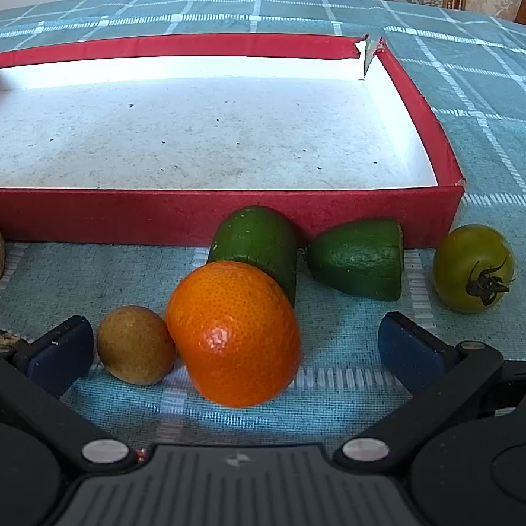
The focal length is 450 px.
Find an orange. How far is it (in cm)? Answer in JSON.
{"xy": [232, 324], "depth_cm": 11.5}
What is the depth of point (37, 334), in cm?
15.4
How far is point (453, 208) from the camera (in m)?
0.170
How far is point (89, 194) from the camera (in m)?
0.166
